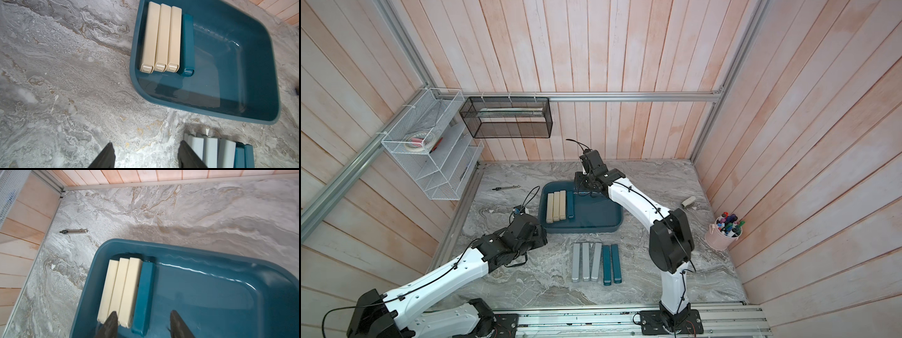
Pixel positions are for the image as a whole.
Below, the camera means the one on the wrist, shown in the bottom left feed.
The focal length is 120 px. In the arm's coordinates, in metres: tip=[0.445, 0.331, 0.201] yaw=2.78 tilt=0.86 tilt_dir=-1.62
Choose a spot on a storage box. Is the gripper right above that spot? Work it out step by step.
Storage box: at (219, 302)
Spot straight below the gripper: (172, 304)
Error right in the picture ≈ 0.088 m
Error up in the picture ≈ 0.007 m
Picture right, in the arm's axes = (cos(yaw), sin(yaw)) = (cos(2.78), sin(2.78)) = (-0.935, 0.354)
Picture up, in the arm's axes = (-sin(yaw), cos(yaw)) = (-0.354, -0.935)
Move = error right × picture right + error up × picture up = 0.088 × (-0.935, 0.354) + 0.007 × (-0.354, -0.935) = (-0.085, 0.025) m
Target = tip + move = (0.445, 0.331) + (-0.085, 0.025) = (0.360, 0.356) m
Distance to move = √((-0.085)² + 0.025²) = 0.089 m
Lined up (within 0.02 m)? 0.089 ≥ 0.02, so no
